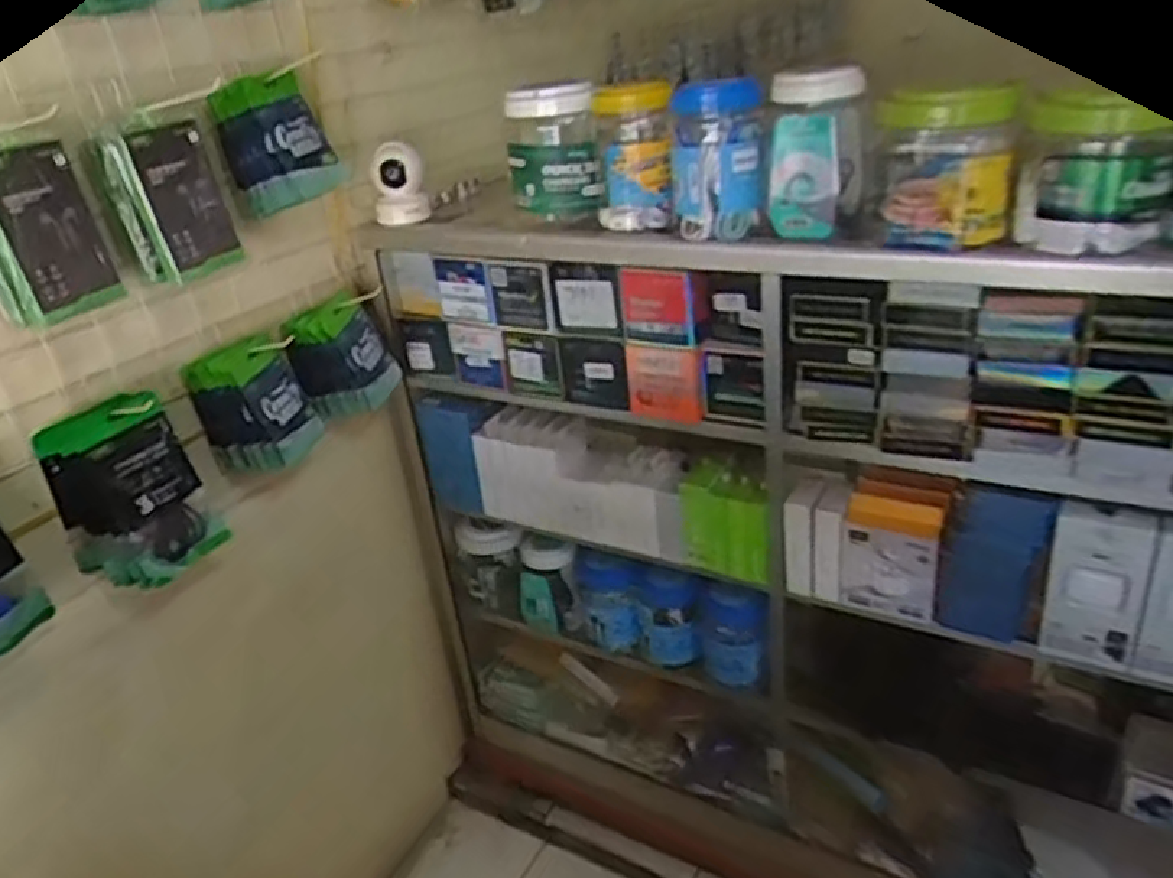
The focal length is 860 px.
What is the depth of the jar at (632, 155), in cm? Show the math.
Edge pixels: (632, 81), (633, 232)
Physical span: about 17.7 cm
Apparent span = sqrt((633 - 632)^2 + (232 - 81)^2) = 151 px
Distance from the camera = focal length * physical span / apparent span = 860 * 17.7 / 151 = 100.8 cm
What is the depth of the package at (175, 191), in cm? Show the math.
Edge pixels: (138, 127), (195, 279)
Physical span: about 17.6 cm
Apparent span = sqrt((195 - 138)^2 + (279 - 127)^2) = 162 px
Distance from the camera = focal length * physical span / apparent span = 860 * 17.6 / 162 = 93.4 cm
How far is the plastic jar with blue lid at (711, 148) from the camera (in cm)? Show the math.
Edge pixels: (719, 78), (719, 241)
Physical span: about 17.8 cm
Apparent span = 241 - 78 = 163 px
Distance from the camera = focal length * physical span / apparent span = 860 * 17.8 / 163 = 93.9 cm
